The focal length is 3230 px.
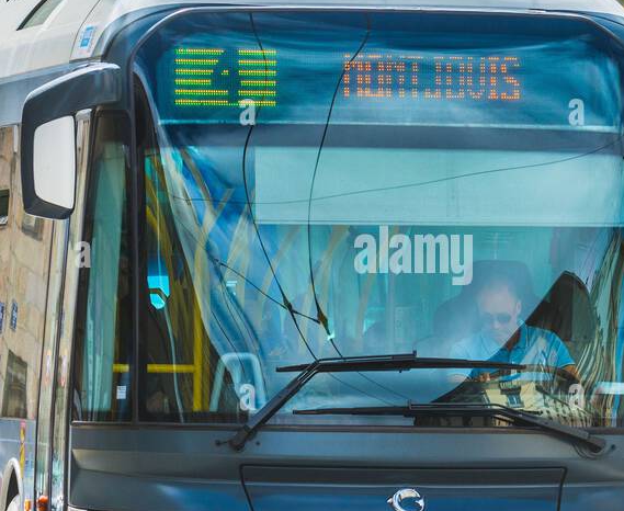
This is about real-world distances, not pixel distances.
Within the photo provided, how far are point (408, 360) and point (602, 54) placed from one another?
145 centimetres

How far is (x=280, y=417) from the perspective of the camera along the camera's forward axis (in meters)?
11.8

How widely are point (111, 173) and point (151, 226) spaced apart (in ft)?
0.87

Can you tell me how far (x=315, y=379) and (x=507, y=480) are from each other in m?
0.80

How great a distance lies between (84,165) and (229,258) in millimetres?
674

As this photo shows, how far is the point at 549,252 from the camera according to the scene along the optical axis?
477 inches

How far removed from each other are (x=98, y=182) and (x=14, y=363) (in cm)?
112

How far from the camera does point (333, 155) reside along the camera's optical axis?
12.1 metres

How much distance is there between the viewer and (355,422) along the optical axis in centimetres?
1184

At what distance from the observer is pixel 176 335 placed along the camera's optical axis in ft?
39.1

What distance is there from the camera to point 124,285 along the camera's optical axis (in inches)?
470

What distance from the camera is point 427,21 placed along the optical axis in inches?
483

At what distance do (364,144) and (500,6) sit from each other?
31.5 inches

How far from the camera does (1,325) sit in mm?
13090

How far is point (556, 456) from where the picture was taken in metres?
12.0

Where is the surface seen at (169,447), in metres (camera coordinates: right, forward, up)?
(-0.52, 11.79, -0.70)

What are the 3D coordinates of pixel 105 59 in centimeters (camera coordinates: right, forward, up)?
(-77, 1216, 73)

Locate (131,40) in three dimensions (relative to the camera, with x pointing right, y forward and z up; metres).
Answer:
(-0.68, 12.11, 0.81)
